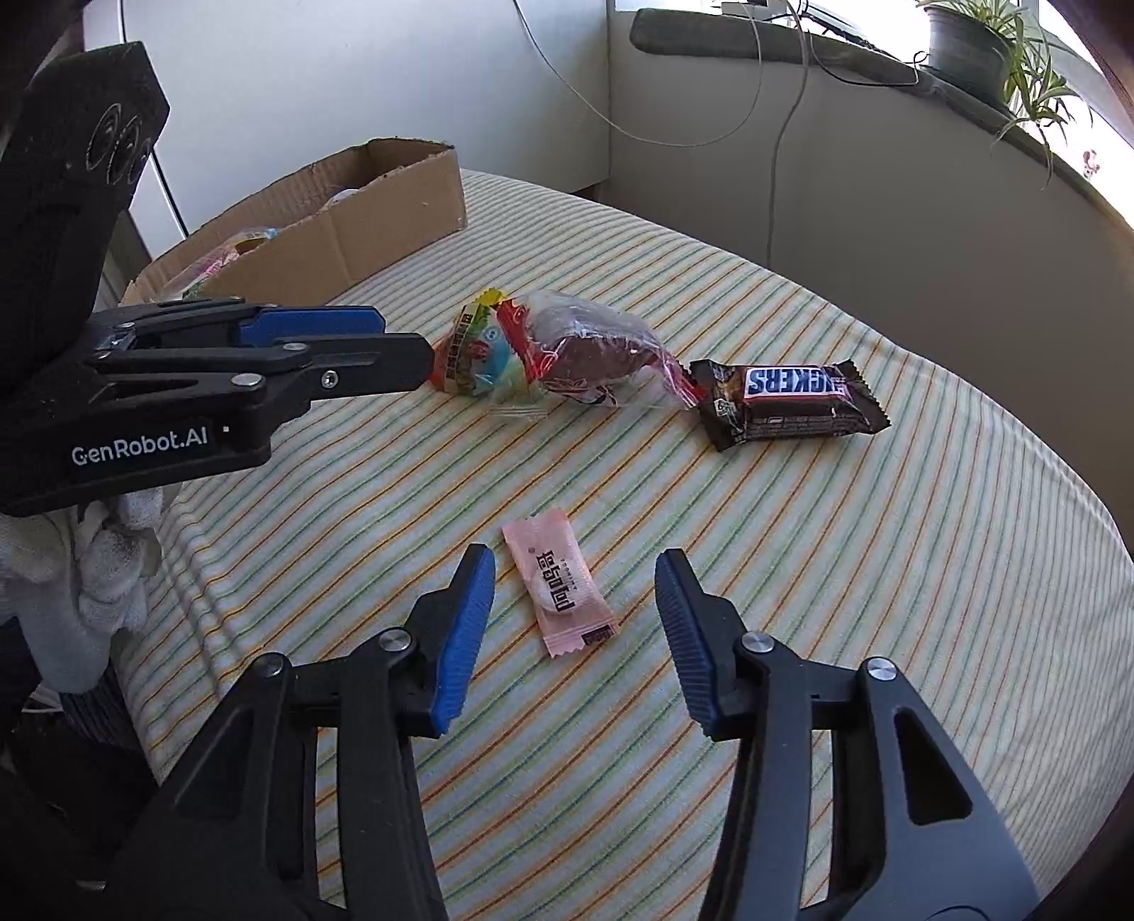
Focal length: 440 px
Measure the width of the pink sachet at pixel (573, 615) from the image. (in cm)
2.0 cm
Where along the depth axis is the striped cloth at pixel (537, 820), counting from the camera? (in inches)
3.4 in
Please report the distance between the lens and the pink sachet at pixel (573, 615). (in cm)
12.3 cm
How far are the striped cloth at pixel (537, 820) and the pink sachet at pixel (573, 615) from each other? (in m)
0.065 m
